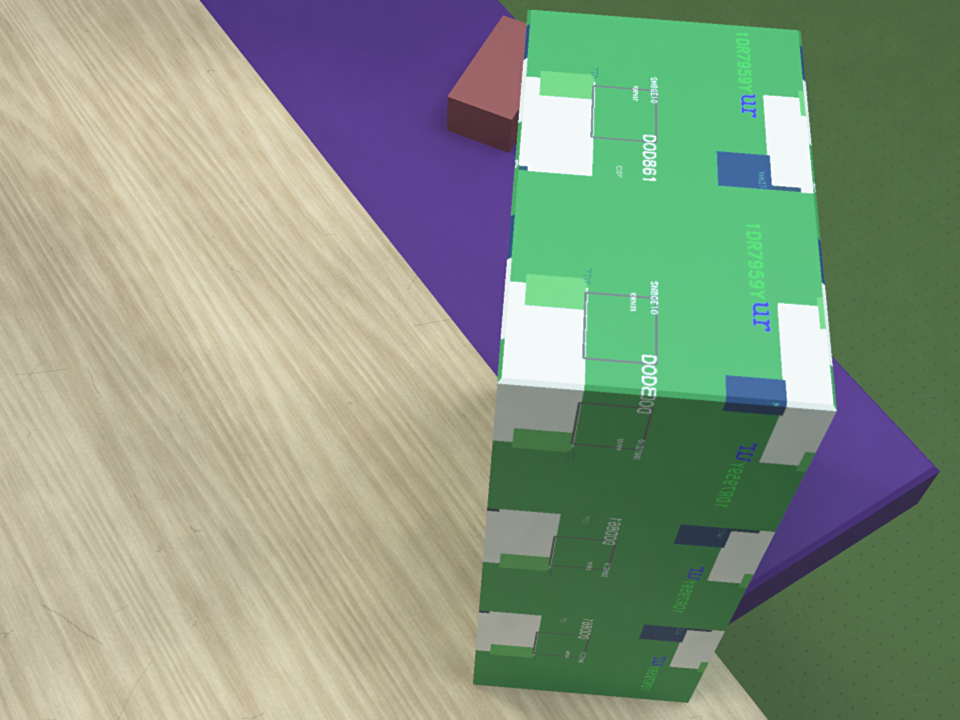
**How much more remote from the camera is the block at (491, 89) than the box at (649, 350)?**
Something like 24.1 centimeters.

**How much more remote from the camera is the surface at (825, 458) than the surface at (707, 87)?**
Something like 13.8 centimeters.

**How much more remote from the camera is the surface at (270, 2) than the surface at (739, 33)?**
Something like 24.1 centimeters.

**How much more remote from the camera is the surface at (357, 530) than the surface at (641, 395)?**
Something like 15.9 centimeters.

